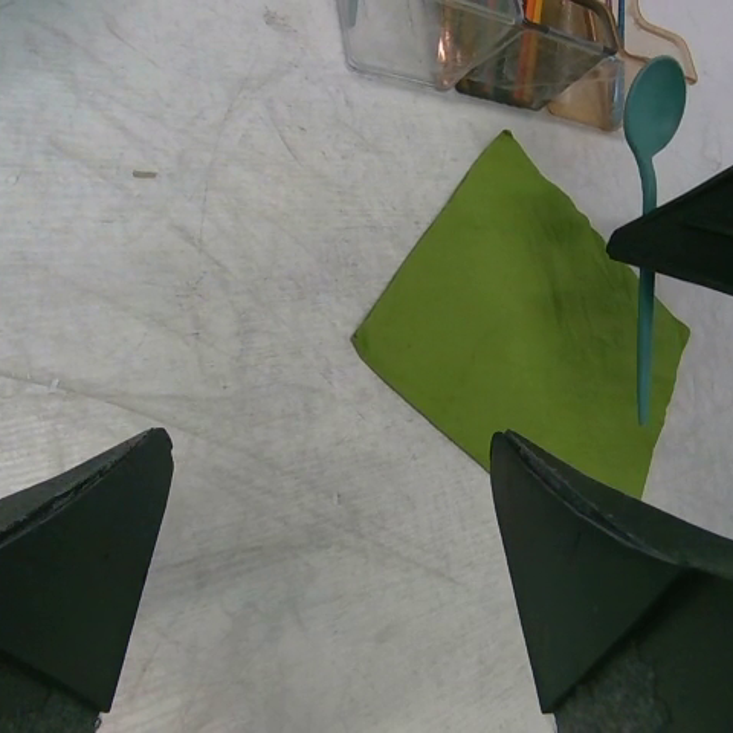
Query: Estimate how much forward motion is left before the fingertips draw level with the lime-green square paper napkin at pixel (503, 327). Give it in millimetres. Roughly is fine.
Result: approx. 160 mm
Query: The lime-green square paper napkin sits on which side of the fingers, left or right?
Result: right
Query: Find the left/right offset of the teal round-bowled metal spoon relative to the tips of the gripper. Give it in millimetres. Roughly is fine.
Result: right by 149 mm
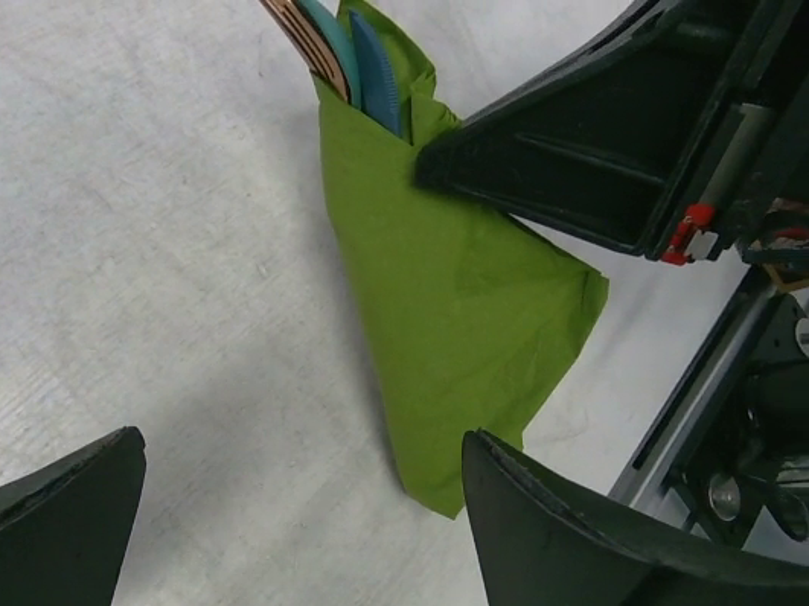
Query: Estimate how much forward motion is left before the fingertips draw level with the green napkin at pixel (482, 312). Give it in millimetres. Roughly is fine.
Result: approx. 83 mm
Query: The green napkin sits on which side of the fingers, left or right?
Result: right
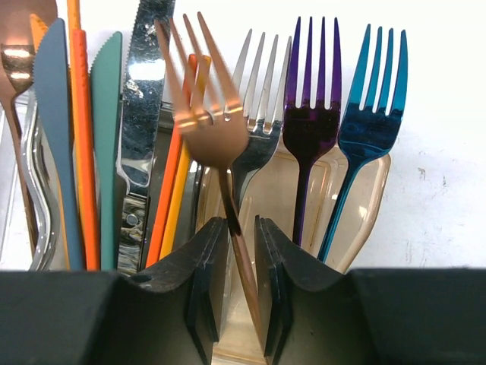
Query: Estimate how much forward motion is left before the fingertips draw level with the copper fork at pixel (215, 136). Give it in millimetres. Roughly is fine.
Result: approx. 12 mm
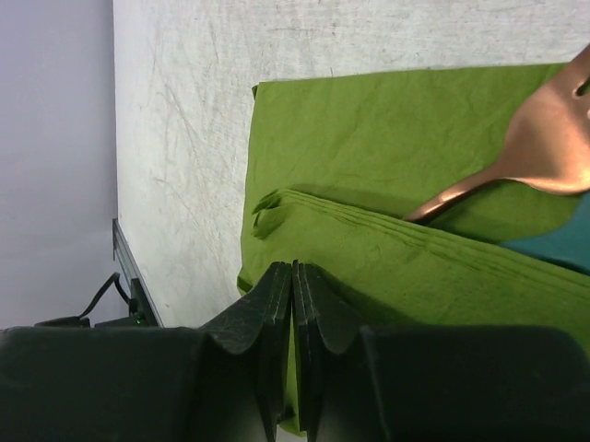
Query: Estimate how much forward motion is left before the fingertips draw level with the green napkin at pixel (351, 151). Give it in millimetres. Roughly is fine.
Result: approx. 24 mm
